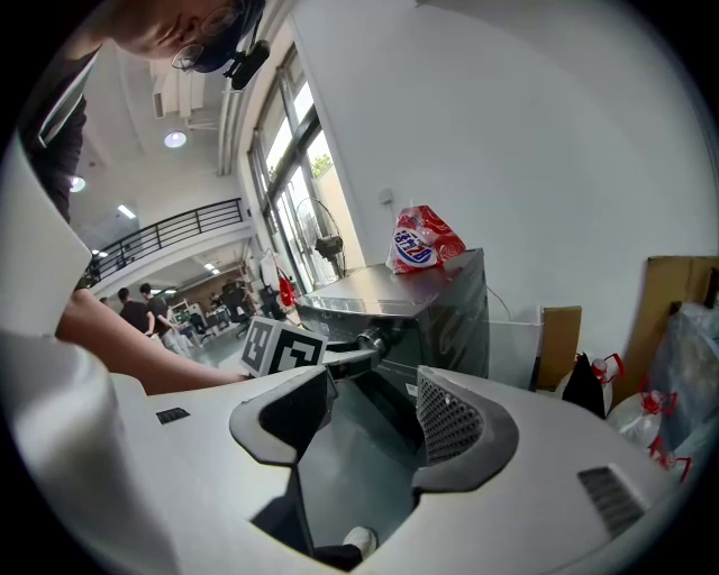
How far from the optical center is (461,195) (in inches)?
28.54

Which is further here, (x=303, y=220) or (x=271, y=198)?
(x=271, y=198)

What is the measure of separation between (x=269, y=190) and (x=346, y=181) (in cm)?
269.4

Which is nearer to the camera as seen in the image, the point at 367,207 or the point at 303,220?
the point at 367,207

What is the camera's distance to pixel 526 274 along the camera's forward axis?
634 millimetres

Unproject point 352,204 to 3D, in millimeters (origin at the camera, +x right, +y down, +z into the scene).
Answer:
(-129, -650, 1253)

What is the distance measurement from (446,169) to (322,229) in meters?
1.80

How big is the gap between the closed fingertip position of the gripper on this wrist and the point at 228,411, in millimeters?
78

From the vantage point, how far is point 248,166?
3360mm

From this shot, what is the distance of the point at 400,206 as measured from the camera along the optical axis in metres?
0.98

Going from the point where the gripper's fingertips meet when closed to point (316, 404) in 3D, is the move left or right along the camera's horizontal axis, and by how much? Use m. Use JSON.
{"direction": "left", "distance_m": 0.021}

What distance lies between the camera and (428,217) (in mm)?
438

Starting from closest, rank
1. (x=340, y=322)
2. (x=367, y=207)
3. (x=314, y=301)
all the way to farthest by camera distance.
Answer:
(x=340, y=322) → (x=314, y=301) → (x=367, y=207)

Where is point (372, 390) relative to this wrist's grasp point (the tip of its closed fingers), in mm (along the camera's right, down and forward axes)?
(16, 196, 269)

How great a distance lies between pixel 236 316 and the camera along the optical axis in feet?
9.53

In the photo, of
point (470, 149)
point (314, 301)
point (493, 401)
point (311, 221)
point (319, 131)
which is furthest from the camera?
point (311, 221)

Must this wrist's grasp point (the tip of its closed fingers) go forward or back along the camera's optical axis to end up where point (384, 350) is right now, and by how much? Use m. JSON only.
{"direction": "forward", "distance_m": 0.189}

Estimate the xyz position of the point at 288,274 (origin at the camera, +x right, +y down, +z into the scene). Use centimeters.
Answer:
(-178.4, -29.0, 355.6)

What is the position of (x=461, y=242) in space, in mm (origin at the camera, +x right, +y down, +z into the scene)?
(247, -122, 415)

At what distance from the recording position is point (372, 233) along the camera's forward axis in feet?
4.01

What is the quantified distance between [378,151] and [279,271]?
9.901 ft

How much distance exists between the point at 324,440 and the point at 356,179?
69.13 inches

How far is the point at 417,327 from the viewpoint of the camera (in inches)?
9.50

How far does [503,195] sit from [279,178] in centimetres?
314.5

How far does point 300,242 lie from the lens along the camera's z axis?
277.5 centimetres

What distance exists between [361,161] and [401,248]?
0.94m

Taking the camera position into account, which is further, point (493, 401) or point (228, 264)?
point (228, 264)
